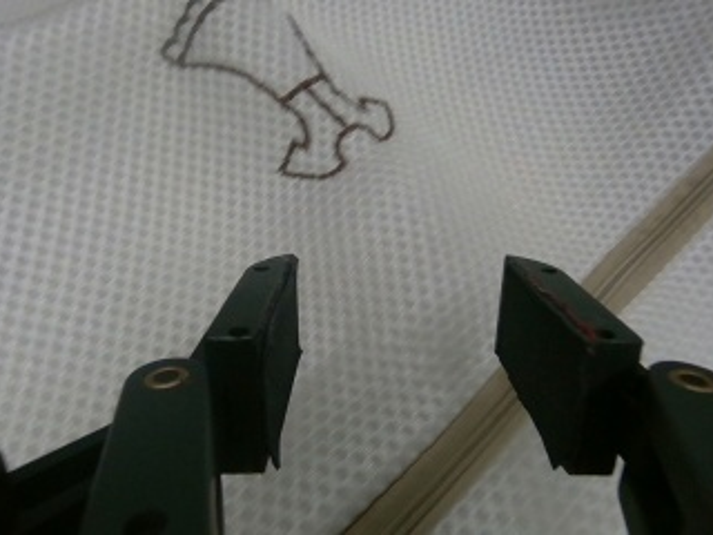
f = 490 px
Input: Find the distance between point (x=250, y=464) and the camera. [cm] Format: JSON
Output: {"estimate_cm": 7.5}
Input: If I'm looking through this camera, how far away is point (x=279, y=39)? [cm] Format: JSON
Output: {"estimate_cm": 18.7}
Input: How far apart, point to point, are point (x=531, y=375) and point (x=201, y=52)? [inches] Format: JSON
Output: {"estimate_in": 6.5}
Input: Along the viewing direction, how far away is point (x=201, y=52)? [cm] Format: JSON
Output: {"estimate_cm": 18.2}
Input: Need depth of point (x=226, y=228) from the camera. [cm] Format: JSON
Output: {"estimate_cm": 16.9}
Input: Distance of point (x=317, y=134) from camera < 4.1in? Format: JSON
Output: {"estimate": false}
